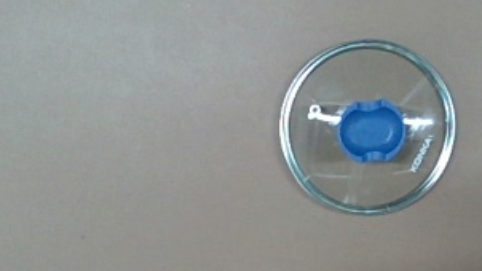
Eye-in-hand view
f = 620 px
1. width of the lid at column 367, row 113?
6.8 in
